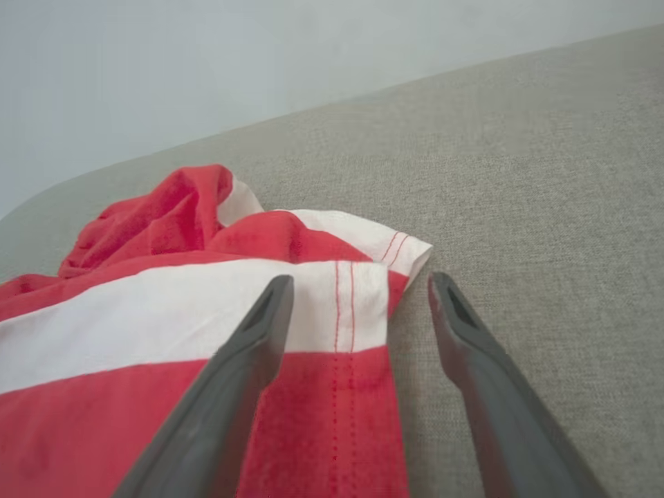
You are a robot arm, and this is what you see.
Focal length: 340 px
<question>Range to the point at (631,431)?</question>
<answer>81 mm.</answer>
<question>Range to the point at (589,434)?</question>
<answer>83 mm.</answer>
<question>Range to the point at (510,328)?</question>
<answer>104 mm.</answer>
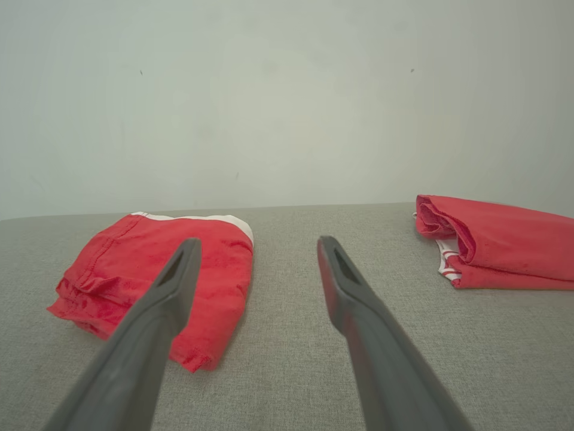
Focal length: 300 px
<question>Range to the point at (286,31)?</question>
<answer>499 mm.</answer>
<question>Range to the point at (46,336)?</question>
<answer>212 mm.</answer>
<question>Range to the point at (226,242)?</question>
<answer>269 mm.</answer>
